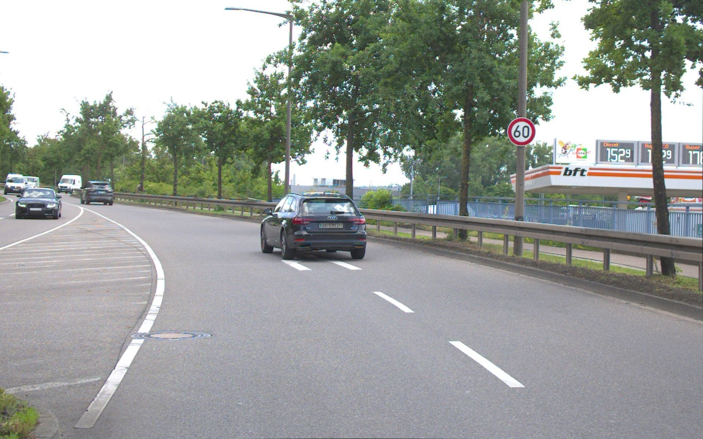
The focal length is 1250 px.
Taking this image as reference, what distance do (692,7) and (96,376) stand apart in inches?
469

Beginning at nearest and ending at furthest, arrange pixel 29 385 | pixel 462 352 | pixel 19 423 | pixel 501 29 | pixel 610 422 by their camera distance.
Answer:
pixel 19 423 < pixel 610 422 < pixel 29 385 < pixel 462 352 < pixel 501 29

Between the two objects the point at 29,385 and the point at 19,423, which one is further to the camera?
the point at 29,385

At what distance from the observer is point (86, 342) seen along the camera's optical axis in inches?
526

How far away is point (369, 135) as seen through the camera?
152ft

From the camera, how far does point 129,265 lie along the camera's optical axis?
25.7 metres

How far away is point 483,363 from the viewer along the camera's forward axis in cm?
1173

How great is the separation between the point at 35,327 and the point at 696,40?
9.84 meters

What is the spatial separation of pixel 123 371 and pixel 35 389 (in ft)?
3.29

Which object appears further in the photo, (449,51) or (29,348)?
(449,51)

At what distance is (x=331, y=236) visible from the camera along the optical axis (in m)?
25.5

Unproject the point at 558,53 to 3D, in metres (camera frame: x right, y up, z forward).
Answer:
(5.17, 3.95, 30.90)

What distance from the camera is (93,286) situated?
20564mm

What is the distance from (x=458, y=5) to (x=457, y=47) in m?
1.19

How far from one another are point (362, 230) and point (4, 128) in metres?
55.1

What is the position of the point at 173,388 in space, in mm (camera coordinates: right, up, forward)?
(-1451, -1420, 10326)

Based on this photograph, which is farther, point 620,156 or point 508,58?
point 620,156

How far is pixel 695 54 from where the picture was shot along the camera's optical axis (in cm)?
1785

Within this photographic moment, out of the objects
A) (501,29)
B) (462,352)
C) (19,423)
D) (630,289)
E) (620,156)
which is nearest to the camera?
(19,423)

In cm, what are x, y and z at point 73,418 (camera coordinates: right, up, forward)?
(-200, -147, 910)

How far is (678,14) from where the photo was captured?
1750 centimetres

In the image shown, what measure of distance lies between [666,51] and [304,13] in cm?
2692

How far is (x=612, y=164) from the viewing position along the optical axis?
50943 millimetres
